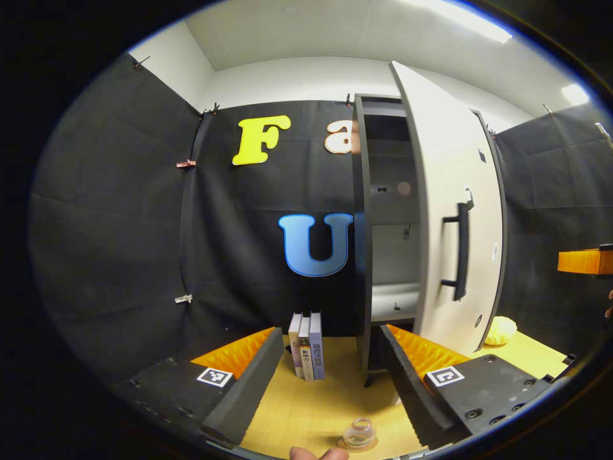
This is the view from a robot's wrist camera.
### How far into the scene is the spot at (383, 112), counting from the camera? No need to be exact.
17 inches, roughly.

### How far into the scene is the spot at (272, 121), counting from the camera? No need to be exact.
35 inches, roughly.

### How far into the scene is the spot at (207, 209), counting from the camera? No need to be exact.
35 inches, roughly.

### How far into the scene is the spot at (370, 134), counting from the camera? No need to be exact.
24 inches, roughly.

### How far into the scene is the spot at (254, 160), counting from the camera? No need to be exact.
35 inches, roughly.

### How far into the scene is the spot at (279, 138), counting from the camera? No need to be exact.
35 inches, roughly.

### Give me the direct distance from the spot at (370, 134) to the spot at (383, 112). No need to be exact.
approx 7 inches

